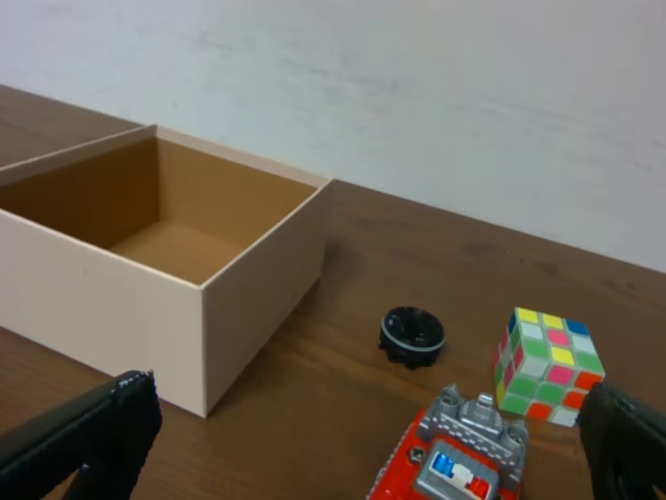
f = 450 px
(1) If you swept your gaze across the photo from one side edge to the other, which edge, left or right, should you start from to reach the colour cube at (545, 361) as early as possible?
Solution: right
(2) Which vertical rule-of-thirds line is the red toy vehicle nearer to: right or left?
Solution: right
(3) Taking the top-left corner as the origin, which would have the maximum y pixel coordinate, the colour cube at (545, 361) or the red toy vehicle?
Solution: the red toy vehicle
